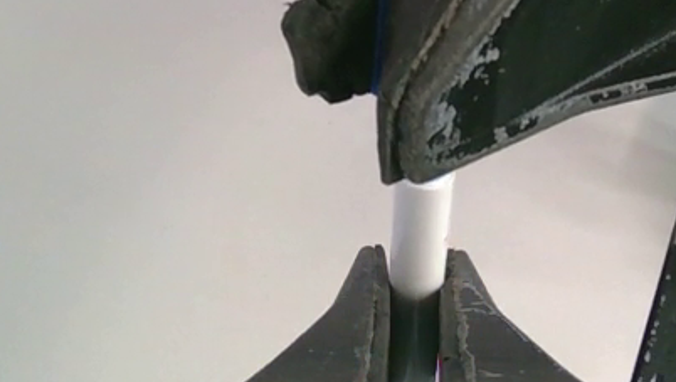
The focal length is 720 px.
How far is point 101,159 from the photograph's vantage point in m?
0.571

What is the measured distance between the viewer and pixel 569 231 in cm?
54.0

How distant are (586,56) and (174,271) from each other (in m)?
0.449

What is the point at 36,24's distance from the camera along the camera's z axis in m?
0.641

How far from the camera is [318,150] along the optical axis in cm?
57.7

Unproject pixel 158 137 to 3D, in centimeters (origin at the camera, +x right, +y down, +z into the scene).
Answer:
(-13.7, -4.2, 58.2)

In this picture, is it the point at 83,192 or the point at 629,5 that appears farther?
the point at 83,192

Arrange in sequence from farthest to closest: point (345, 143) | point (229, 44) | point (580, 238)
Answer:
point (229, 44) > point (345, 143) > point (580, 238)

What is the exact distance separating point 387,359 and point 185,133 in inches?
20.26

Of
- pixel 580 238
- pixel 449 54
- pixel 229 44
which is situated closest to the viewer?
pixel 449 54

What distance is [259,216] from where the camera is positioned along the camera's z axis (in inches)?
21.48

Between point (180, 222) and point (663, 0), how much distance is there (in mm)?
468

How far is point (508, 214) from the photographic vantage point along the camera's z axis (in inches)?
21.59

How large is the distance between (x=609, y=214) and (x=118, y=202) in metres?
0.373

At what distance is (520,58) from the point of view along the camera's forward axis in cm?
9.9

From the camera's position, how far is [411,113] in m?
0.093

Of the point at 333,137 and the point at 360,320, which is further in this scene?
the point at 333,137

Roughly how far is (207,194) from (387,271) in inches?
17.55

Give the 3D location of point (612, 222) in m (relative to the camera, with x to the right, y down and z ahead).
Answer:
(0.215, 0.025, 0.545)

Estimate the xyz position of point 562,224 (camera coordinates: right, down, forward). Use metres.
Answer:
(0.174, 0.026, 0.544)

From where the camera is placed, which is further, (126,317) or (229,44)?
(229,44)

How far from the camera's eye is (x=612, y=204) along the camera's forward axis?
0.554 m

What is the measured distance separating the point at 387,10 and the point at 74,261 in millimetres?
475
